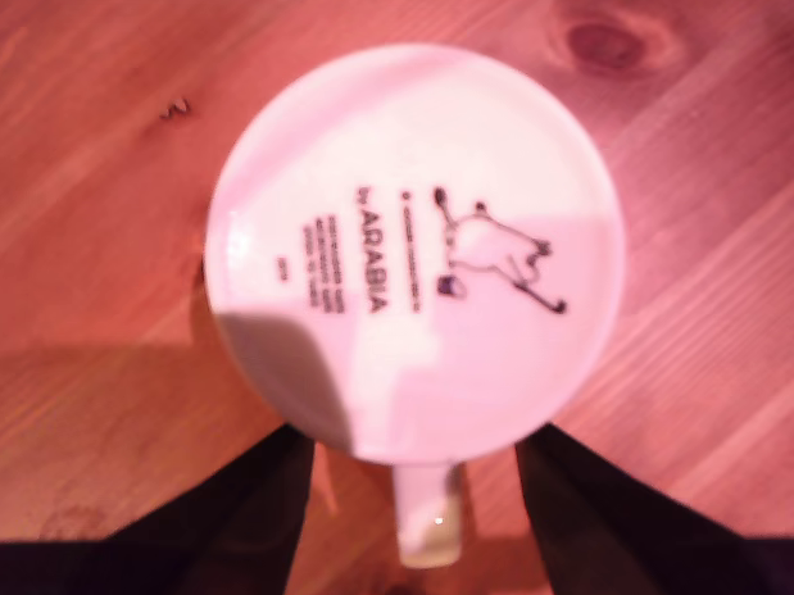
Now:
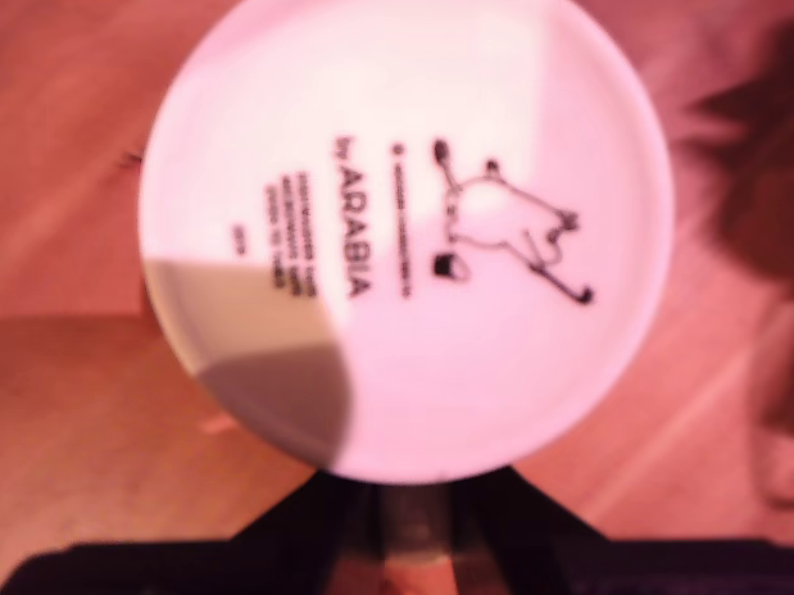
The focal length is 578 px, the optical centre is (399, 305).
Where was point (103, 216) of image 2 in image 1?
[141, 165]
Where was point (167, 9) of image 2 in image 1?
out of view
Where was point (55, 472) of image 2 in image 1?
[66, 427]
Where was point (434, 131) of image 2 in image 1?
moved
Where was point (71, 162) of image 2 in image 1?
[114, 108]
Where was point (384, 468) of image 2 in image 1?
moved
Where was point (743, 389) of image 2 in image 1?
out of view
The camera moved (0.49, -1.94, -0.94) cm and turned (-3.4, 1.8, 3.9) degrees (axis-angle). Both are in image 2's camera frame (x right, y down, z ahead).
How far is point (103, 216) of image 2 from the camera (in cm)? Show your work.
In image 1: (141, 165)
Lens distortion: small
Corrected for the turn = (141, 165) rotated by (3.4, -1.8, -3.9) degrees = (104, 145)
Shift in y = 145 - 216 = -71 px
Pixels from centre = 145 - 305 = -160 px
Depth = (focal length × move down - pixels from centre × move ahead) / shift = (578 × (-1.94) - (-160) × (-0.94)) / (-71) = (-1121.32 - 150.4) / (-71) = -1271.72 / (-71) = 17.9 cm
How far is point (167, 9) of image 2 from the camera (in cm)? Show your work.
In image 1: out of view, so can't triangulate
Depth ≈ 17.8 cm
